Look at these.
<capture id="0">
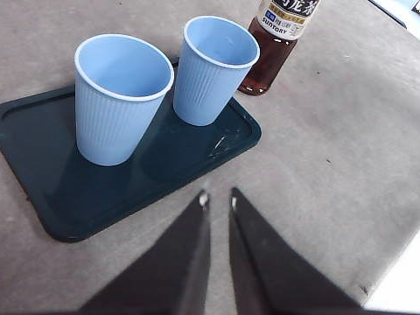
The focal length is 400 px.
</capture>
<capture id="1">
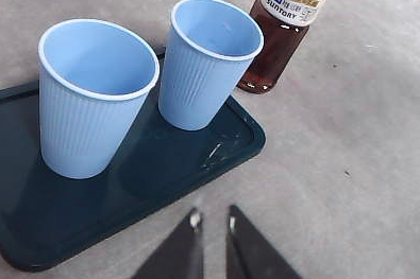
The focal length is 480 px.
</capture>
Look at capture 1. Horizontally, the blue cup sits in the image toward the left.
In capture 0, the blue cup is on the left.
